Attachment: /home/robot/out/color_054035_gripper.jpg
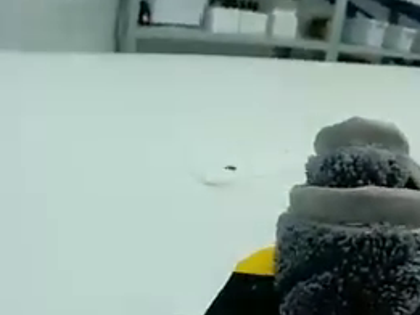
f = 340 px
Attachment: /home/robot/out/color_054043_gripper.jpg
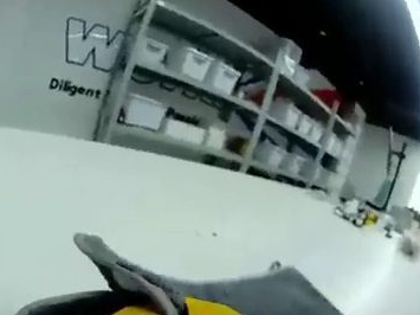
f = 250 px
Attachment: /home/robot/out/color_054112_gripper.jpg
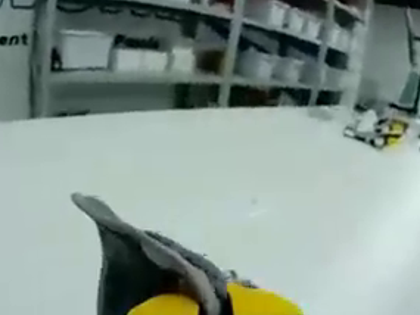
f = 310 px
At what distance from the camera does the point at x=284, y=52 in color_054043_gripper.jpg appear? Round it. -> Approximately 267 centimetres
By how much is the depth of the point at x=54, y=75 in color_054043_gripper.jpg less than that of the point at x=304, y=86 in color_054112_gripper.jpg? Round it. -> 143 centimetres
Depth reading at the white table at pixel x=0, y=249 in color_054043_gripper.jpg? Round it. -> Approximately 18 centimetres
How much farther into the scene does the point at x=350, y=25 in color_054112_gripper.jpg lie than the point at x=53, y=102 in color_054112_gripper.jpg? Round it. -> Approximately 204 centimetres
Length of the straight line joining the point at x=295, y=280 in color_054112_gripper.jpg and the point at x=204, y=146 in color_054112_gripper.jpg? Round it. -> Approximately 47 centimetres
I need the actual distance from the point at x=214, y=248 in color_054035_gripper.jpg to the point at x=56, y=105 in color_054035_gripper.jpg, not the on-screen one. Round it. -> Approximately 32 centimetres
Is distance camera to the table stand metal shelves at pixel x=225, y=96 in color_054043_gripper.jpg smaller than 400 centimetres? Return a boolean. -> True
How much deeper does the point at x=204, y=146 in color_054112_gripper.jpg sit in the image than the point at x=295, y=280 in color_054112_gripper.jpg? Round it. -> Approximately 42 centimetres
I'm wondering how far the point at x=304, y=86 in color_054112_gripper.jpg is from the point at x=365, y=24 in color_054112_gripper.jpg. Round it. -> Approximately 230 centimetres
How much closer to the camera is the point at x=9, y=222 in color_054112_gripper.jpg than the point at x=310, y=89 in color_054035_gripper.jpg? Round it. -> 29 centimetres
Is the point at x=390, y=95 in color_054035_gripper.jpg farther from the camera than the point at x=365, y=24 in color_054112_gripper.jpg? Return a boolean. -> False
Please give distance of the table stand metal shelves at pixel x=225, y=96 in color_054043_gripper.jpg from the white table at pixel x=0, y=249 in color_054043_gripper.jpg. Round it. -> Approximately 228 centimetres
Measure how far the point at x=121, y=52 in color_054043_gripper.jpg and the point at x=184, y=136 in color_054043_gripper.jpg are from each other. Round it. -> Approximately 108 centimetres
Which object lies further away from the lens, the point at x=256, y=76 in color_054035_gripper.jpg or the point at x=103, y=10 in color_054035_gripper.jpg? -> The point at x=103, y=10 in color_054035_gripper.jpg
